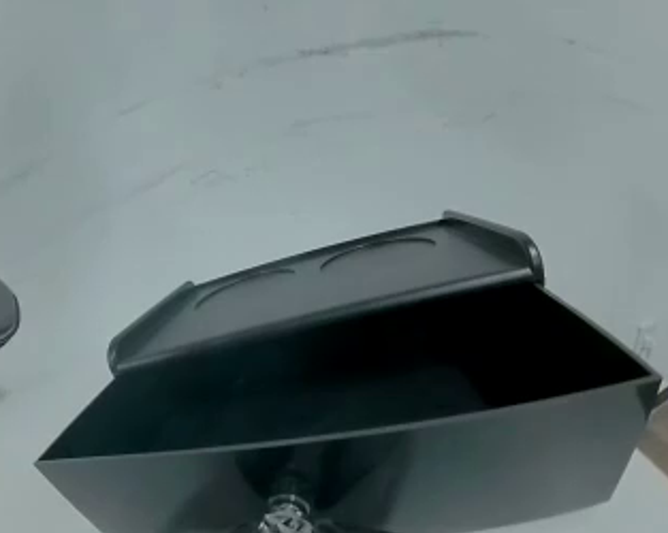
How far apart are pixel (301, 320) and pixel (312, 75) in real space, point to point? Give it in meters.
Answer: About 0.416 meters, straight-line.
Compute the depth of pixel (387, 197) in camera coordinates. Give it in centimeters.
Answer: About 50.5 centimeters from the camera.
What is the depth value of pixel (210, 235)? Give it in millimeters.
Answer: The camera is 456 millimeters from pixel (210, 235).
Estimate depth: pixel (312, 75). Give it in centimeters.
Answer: Pixel (312, 75) sits about 45.2 centimeters away.
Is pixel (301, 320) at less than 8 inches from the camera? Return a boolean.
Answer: true
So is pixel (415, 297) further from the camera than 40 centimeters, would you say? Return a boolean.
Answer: false
